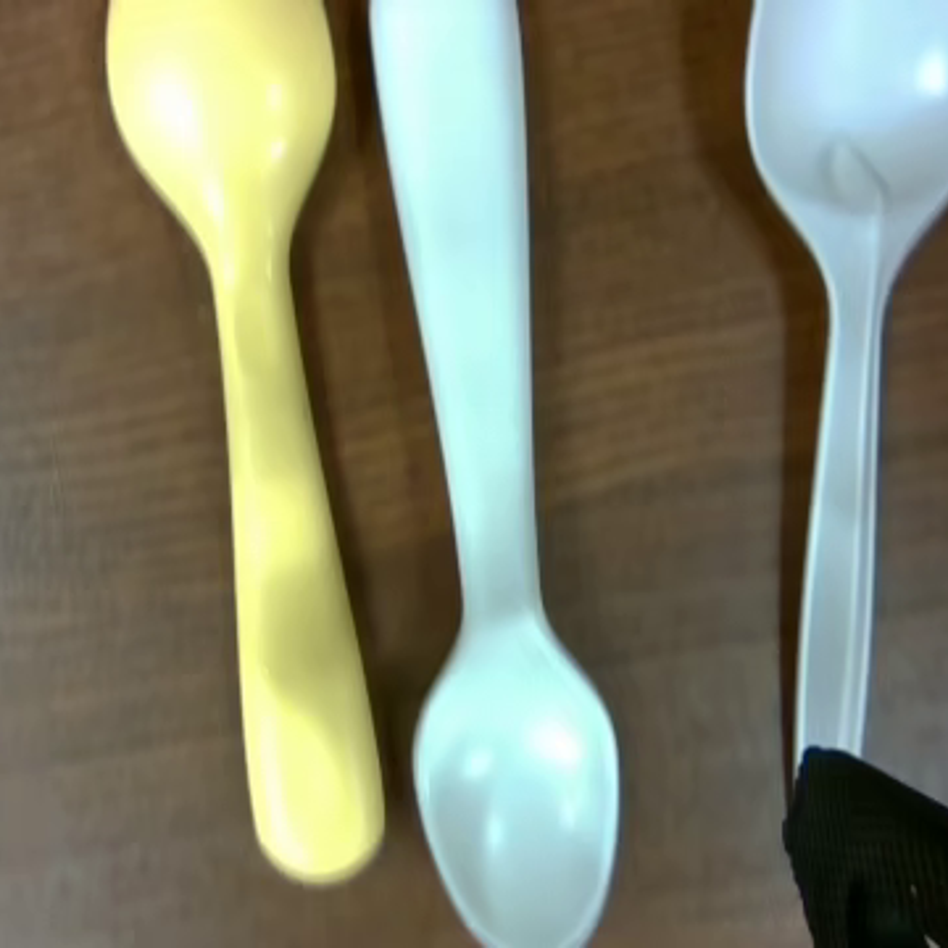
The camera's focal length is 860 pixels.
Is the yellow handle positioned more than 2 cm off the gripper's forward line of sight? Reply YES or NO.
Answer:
YES
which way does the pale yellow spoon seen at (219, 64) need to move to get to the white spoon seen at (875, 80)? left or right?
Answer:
right
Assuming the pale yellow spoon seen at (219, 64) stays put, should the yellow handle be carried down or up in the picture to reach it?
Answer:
up
